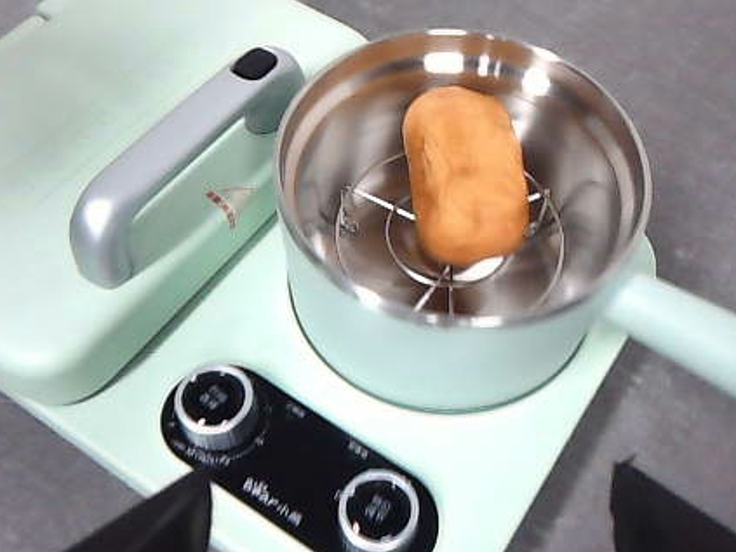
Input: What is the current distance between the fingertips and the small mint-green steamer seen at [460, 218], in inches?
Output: 8.3 in.
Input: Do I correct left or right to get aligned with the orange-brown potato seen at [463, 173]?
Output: Right.
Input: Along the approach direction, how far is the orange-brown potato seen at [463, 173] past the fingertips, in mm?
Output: 221 mm.
